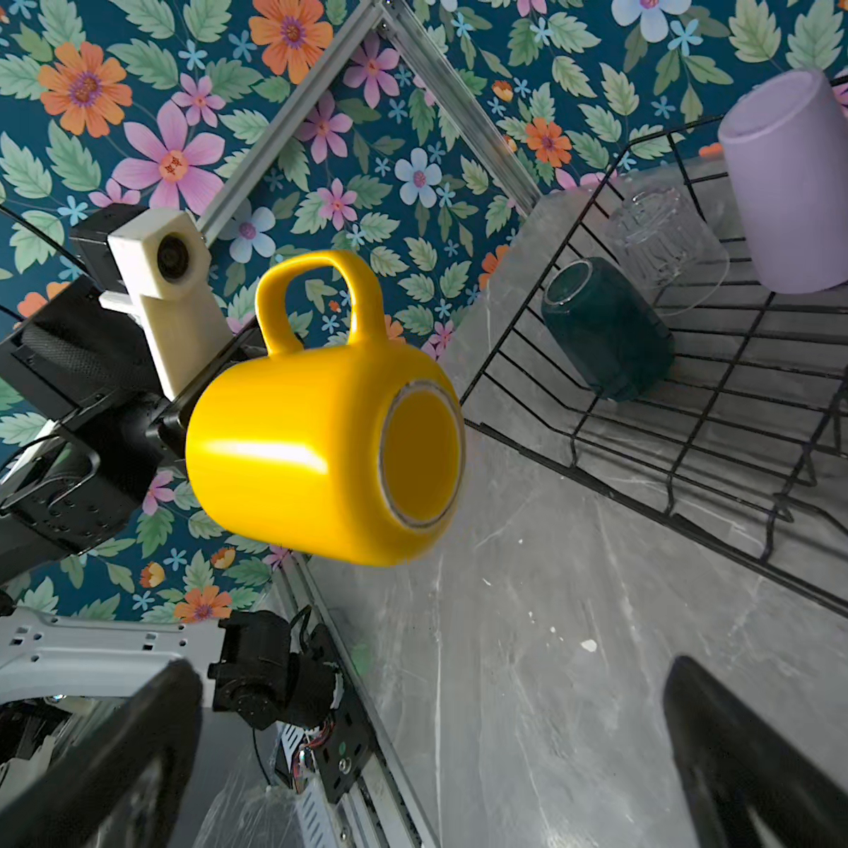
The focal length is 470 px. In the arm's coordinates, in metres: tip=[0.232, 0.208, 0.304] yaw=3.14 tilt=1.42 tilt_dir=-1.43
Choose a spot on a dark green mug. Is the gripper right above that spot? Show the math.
Dark green mug: pixel (607, 339)
Where the gripper would land: below the picture
Gap right in the picture ≈ 0.044 m
Gap up in the picture ≈ 0.304 m
Picture right, in the arm's axes = (cos(yaw), sin(yaw)) = (cos(3.14), sin(3.14)) = (-1.000, 0.002)
Picture up, in the arm's axes = (-sin(yaw), cos(yaw)) = (-0.002, -1.000)
Move = gap right · picture right + gap up · picture up = 0.044 · (-1.000, 0.002) + 0.304 · (-0.002, -1.000) = (-0.045, -0.304) m
Goal = tip + move = (0.232, 0.208) + (-0.045, -0.304) = (0.187, -0.096) m
Length of the move = √((-0.045)² + (-0.304)²) = 0.307 m
Lined up (within 0.02 m)? 0.307 ≥ 0.02, so no
